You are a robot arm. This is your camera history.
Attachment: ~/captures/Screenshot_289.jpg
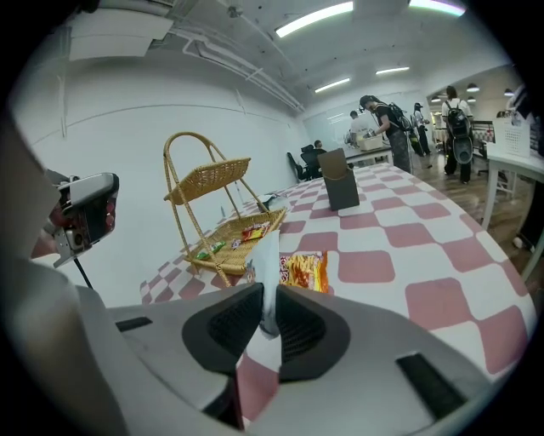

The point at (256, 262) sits 0.12 m from the camera.
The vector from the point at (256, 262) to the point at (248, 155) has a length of 2.11 m.
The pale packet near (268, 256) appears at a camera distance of 0.12 m.
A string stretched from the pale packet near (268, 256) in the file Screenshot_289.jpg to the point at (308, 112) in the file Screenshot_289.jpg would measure 5.78 m.
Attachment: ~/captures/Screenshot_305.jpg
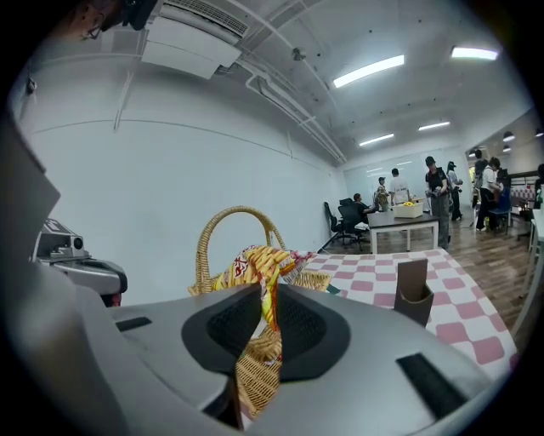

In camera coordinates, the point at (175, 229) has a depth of 0.89 m.
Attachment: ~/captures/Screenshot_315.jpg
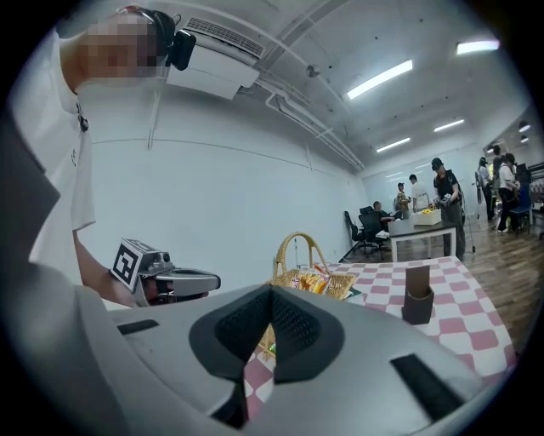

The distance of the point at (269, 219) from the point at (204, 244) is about 0.77 m.
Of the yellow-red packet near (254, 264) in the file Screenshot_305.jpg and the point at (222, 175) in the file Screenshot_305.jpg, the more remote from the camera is the point at (222, 175) in the file Screenshot_305.jpg.
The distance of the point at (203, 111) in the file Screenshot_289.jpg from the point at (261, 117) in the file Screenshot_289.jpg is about 1.53 m.
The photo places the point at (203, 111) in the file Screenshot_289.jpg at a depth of 1.28 m.
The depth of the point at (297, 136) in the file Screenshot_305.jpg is 2.62 m.
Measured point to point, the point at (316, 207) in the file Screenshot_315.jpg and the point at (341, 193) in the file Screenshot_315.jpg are 1.46 m apart.
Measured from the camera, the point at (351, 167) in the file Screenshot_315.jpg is 4.21 m away.
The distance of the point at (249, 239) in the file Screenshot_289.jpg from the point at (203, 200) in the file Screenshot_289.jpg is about 1.18 m.
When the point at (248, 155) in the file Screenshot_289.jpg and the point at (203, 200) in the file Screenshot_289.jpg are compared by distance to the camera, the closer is the point at (203, 200) in the file Screenshot_289.jpg.
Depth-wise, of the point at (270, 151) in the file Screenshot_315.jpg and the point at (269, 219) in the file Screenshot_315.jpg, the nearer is the point at (269, 219) in the file Screenshot_315.jpg.
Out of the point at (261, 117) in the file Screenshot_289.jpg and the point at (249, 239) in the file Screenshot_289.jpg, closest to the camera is the point at (249, 239) in the file Screenshot_289.jpg.
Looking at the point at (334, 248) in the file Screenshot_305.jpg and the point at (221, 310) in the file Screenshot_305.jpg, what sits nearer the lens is the point at (221, 310) in the file Screenshot_305.jpg.
